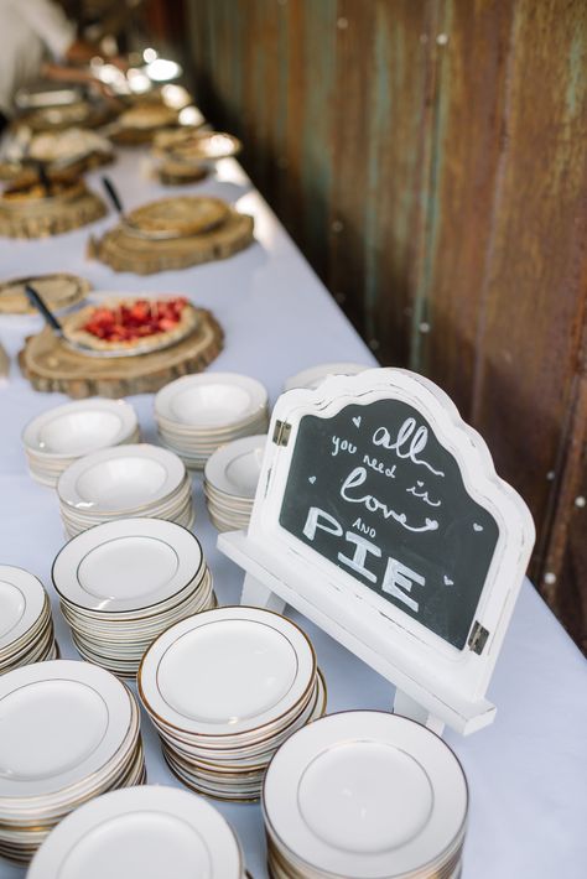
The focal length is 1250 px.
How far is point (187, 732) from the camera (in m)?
1.267
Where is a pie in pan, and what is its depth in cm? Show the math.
Pixel: (131, 324)
Edge pixels: (63, 329), (197, 318)
Apparent size = √((197 − 63)² + (329 − 318)²) = 134 px
Real size ≈ 21.2 cm
Distance from the camera = focal length × real size / apparent size = 1250 × 21.2 / 134 = 197.8 cm
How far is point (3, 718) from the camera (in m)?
1.307
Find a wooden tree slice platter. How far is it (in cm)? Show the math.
Pixel: (118, 370)
Edge pixels: (24, 373), (219, 350)
Apparent size = √((219 − 24)² + (373 − 350)²) = 196 px
Real size ≈ 29.9 cm
Distance from the camera = focal length × real size / apparent size = 1250 × 29.9 / 196 = 190.7 cm
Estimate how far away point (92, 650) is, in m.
1.411
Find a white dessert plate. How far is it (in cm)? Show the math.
Pixel: (227, 671)
Edge pixels: (139, 688), (313, 654)
Apparent size = √((313 − 139)² + (688 − 654)²) = 177 px
Real size ≈ 18.9 cm
Distance from the camera = focal length × real size / apparent size = 1250 × 18.9 / 177 = 133.5 cm
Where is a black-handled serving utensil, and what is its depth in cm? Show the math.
Pixel: (45, 311)
Edge pixels: (25, 285), (66, 339)
Apparent size = √((66 − 25)² + (339 − 285)²) = 68 px
Real size ≈ 10.7 cm
Distance from the camera = focal length × real size / apparent size = 1250 × 10.7 / 68 = 196.7 cm
